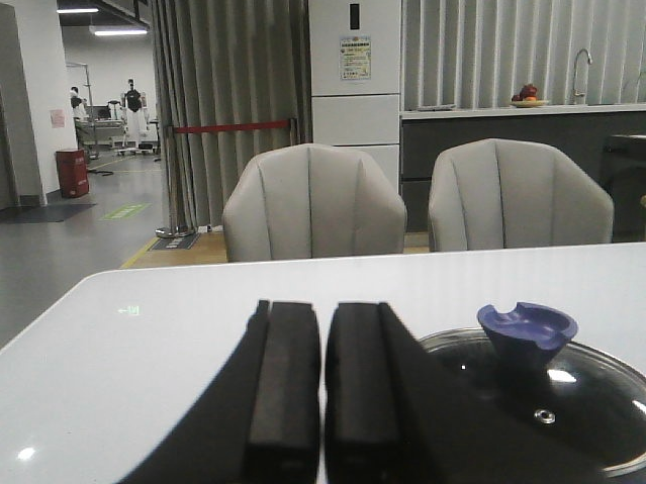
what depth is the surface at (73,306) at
It's roughly 71.8 centimetres from the lens.
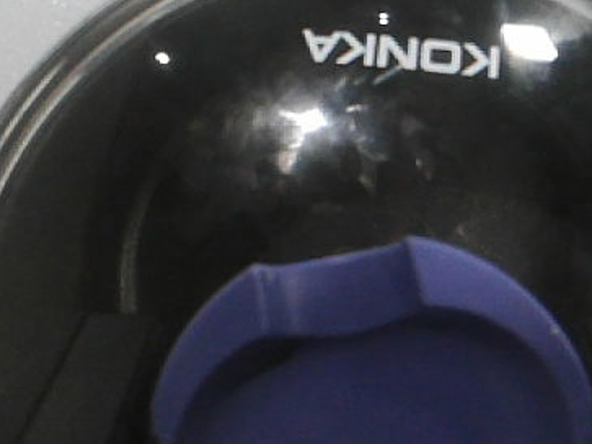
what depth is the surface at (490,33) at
It's roughly 14.3 centimetres from the lens.
